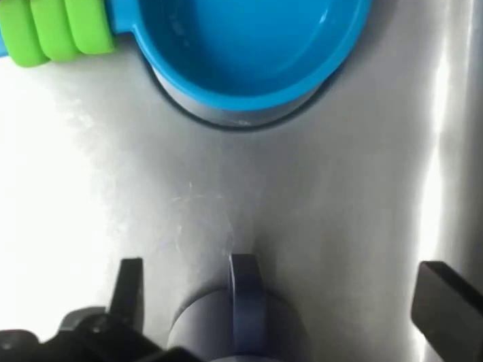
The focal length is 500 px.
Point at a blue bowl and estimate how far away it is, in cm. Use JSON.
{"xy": [245, 33], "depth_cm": 27.3}
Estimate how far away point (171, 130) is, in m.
0.287
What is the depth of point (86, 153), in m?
0.293
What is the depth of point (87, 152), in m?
0.292
